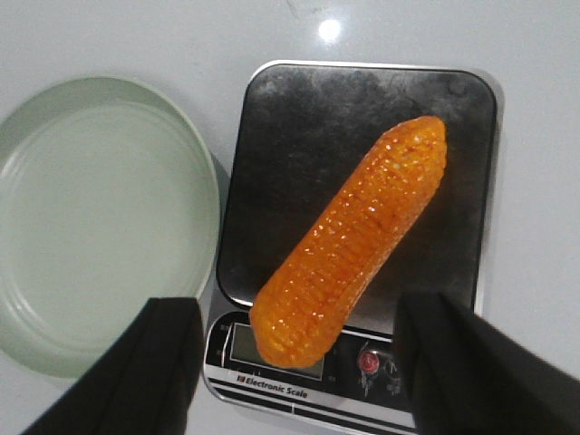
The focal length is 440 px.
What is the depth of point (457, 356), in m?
0.089
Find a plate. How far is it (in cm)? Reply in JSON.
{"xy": [110, 198], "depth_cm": 30.7}
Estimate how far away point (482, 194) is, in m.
0.222
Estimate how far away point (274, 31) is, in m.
0.300
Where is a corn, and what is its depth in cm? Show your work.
Pixel: (303, 307)
Edges: (267, 361), (431, 116)
Size in the image = √((431 - 267)² + (361 - 116)²) = 295 px
Actual size ≈ 13.5 cm
Depth = focal length × actual size / size in the image = 440 × 13.5 / 295 = 20.1 cm
